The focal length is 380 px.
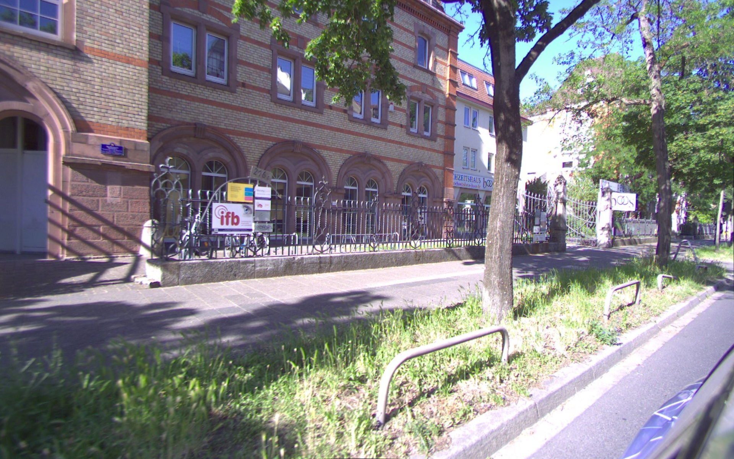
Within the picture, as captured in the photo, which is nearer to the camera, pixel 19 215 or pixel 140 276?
pixel 140 276

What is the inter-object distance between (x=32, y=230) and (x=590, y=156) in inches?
1490

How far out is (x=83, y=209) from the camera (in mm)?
8257

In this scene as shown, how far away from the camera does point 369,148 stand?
16259 mm

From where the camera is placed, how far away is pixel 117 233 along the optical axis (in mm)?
8661

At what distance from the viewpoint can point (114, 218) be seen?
8.63 metres

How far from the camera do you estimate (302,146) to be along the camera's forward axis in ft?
46.3

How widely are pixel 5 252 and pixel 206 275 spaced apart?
20.9 ft

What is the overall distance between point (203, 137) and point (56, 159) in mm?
4341

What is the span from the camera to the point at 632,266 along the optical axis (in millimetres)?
9578

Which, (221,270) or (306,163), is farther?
(306,163)

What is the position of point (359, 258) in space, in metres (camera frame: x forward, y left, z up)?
(8.29, 0.05, -0.71)

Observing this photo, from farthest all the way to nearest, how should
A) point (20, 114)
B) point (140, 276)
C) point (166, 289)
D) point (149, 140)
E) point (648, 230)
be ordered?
point (648, 230) → point (149, 140) → point (20, 114) → point (140, 276) → point (166, 289)

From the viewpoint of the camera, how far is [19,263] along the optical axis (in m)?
7.26

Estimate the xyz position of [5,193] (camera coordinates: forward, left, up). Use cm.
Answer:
(893, 840, 71)

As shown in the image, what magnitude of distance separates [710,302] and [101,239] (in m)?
12.7

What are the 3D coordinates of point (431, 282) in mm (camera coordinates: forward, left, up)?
(7019, -1281, -1021)

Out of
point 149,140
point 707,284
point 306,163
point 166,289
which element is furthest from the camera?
point 306,163

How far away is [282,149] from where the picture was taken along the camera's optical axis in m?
13.6

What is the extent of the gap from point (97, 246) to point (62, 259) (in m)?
0.69

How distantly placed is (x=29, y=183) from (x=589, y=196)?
2568 cm

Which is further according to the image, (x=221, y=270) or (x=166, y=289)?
(x=221, y=270)

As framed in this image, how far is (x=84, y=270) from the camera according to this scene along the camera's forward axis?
22.4 feet
